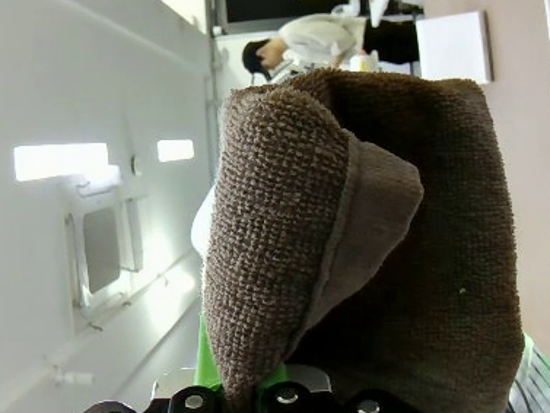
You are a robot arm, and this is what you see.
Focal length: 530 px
Camera distance of the point at column 143, row 250?
400 centimeters

the depth at the point at column 31, row 89?
263 centimeters

what depth is the point at column 140, row 368 at
377 centimeters

How far off is the point at column 113, row 253 from whoever took this picture?
349 centimeters

